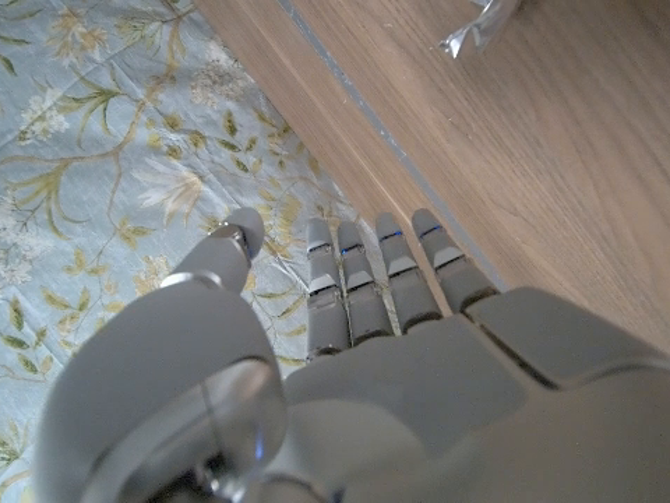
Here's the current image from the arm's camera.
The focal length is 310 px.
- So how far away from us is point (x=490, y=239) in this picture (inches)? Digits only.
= 12.7
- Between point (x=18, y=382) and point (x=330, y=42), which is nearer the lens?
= point (x=330, y=42)
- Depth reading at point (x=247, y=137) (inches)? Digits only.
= 22.0
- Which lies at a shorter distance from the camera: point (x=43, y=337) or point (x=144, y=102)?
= point (x=43, y=337)
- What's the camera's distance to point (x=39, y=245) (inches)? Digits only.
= 18.7
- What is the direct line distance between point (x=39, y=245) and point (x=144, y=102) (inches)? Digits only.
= 10.5
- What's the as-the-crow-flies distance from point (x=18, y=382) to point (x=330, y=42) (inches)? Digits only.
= 24.3
